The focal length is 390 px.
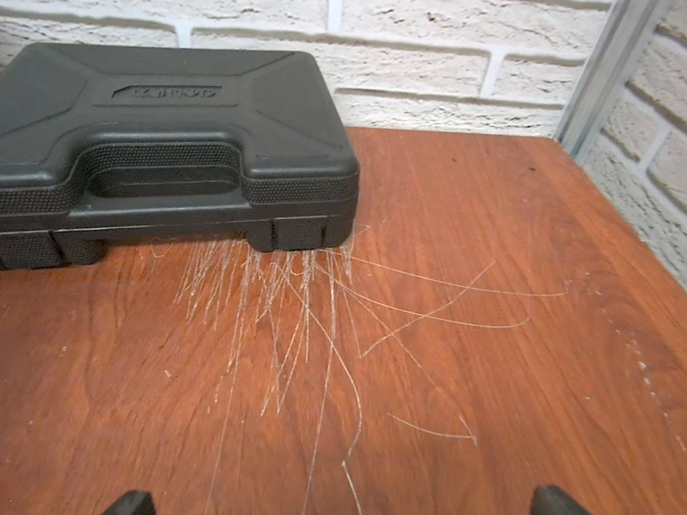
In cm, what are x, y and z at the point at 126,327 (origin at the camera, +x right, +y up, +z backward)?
(-11.8, -3.6, -21.3)

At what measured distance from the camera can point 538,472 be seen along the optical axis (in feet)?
0.577

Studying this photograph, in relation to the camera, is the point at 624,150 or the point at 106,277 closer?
the point at 106,277

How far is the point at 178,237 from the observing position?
26.2cm

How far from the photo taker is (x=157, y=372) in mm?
196

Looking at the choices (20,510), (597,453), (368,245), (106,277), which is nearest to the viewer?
(20,510)

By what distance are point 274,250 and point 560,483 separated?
0.648 feet

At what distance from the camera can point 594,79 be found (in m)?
0.419

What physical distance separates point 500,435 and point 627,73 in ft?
1.259

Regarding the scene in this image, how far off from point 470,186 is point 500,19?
0.168 meters

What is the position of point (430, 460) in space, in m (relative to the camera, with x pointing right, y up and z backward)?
(0.040, -0.088, -0.176)

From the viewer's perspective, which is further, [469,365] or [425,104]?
[425,104]

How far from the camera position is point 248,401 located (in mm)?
189

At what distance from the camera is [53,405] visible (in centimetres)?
18.1

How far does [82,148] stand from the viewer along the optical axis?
0.744 feet

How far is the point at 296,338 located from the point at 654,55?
410mm

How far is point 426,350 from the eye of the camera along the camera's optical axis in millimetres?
219

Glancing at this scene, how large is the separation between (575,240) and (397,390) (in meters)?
0.196

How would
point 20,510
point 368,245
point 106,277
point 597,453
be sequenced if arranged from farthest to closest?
1. point 368,245
2. point 106,277
3. point 597,453
4. point 20,510

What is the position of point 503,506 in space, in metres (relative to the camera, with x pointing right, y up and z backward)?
(0.070, -0.101, -0.165)

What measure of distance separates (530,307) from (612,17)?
1.028 ft

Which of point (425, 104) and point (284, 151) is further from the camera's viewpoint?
point (425, 104)

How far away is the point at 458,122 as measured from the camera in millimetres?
448
